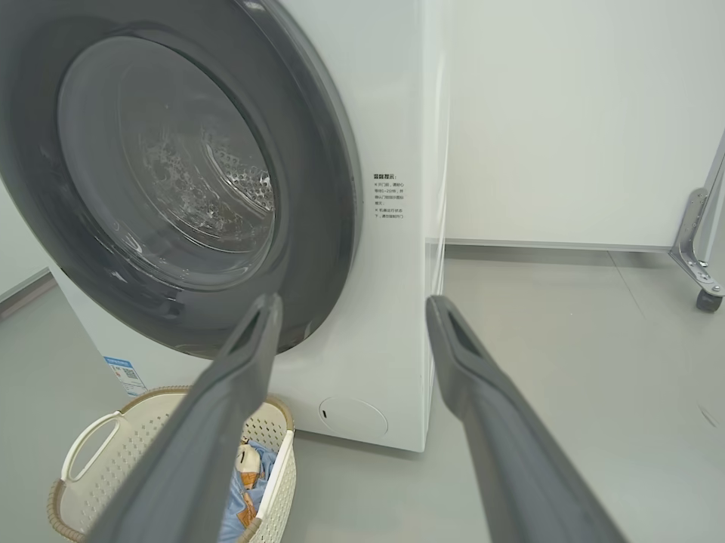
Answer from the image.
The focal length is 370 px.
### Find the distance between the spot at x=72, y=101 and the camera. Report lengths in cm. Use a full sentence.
In camera coordinates, the spot at x=72, y=101 has a depth of 38.3 centimetres.

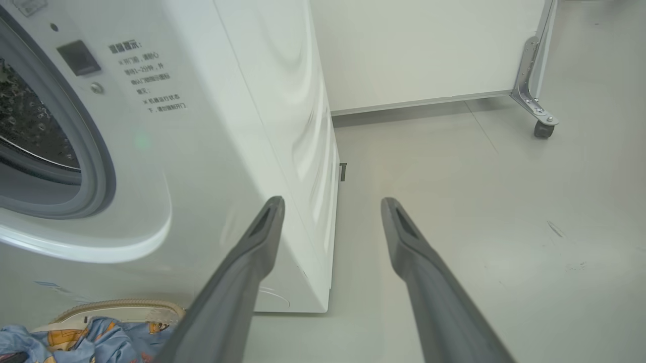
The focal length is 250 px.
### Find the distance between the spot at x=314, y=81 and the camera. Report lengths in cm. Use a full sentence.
In camera coordinates, the spot at x=314, y=81 has a depth of 46.7 centimetres.

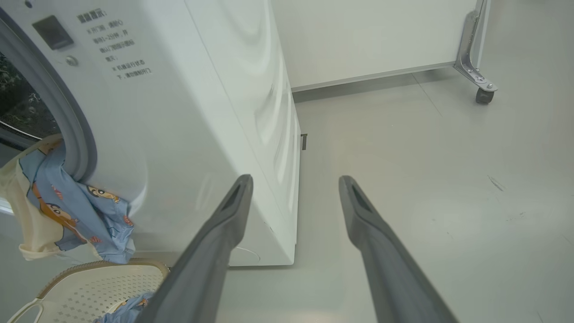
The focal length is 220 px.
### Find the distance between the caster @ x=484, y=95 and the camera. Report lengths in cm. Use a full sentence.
In camera coordinates, the caster @ x=484, y=95 has a depth of 63.3 centimetres.

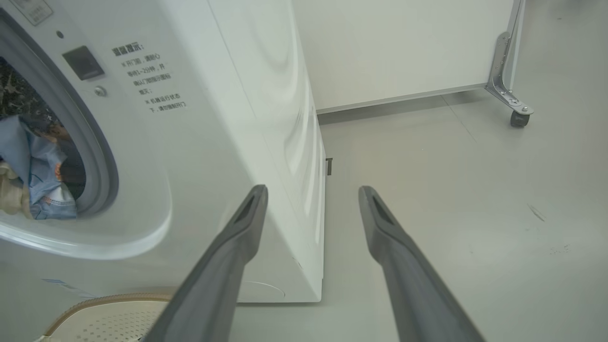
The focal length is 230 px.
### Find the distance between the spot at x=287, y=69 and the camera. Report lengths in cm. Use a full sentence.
In camera coordinates, the spot at x=287, y=69 has a depth of 37.3 centimetres.

